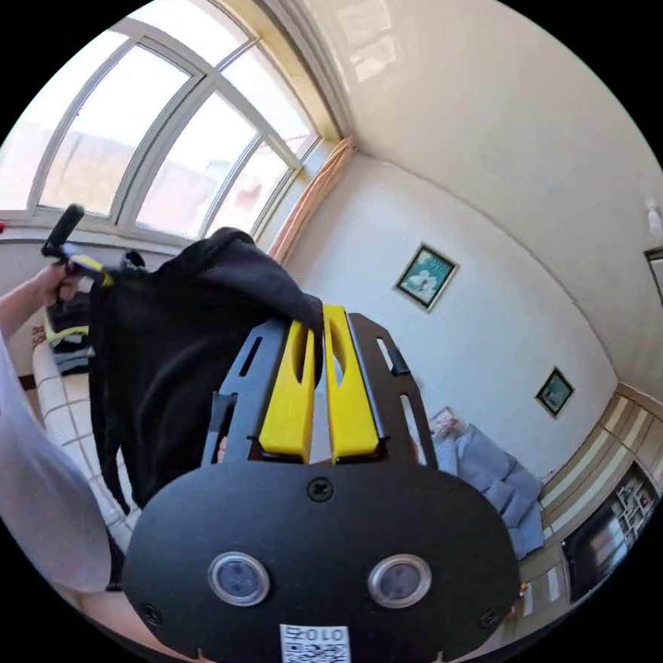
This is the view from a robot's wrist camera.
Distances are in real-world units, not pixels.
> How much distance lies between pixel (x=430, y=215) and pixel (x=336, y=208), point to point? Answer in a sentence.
It's about 1.07 m.
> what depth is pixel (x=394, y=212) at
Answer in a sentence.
It's roughly 2.10 m from the lens.
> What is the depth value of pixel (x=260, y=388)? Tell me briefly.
Around 0.07 m.
